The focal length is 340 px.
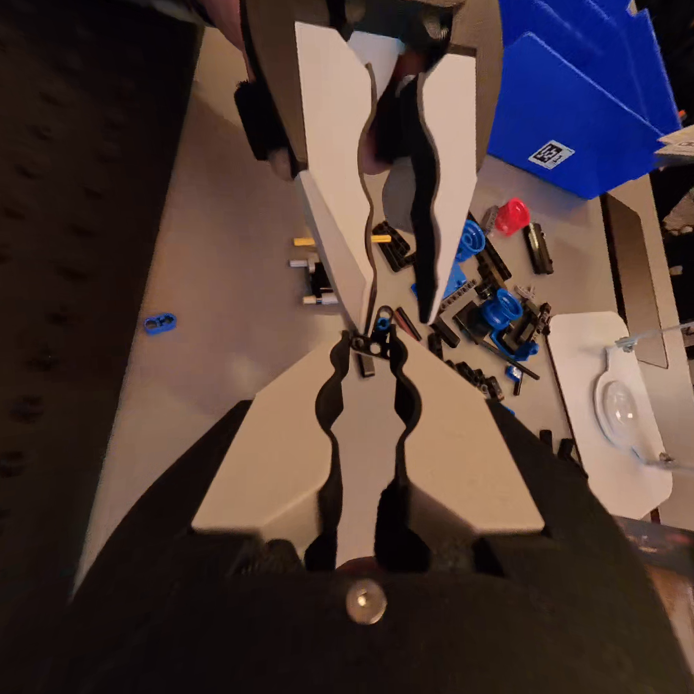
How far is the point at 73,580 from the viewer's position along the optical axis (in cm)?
15.1

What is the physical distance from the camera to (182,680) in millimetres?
41

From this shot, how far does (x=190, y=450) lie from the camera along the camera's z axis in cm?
8.0

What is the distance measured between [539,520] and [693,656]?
25.9 cm

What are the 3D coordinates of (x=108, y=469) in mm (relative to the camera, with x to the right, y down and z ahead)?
(-115, 60, 170)

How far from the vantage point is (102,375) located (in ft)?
0.552

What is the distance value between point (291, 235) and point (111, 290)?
0.377 ft

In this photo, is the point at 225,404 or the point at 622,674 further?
the point at 225,404

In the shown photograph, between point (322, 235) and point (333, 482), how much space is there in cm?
9.1

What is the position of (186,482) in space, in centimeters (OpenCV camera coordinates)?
(-3.3, 2.8, 7.2)

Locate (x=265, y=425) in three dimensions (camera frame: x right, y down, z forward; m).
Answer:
(-0.020, 0.020, 0.085)

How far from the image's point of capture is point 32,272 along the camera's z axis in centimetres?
16.2

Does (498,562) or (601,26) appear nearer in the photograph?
(498,562)

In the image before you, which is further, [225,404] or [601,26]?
[601,26]

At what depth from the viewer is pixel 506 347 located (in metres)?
0.307

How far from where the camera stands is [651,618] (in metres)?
0.046

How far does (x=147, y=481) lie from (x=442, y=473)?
0.537 ft

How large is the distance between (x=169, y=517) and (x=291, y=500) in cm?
2.3

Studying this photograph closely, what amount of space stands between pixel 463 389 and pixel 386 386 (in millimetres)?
153

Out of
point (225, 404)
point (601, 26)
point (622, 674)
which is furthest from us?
point (601, 26)

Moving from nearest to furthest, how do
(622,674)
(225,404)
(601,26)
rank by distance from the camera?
(622,674), (225,404), (601,26)

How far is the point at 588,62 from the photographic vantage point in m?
0.469

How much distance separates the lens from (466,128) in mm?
137
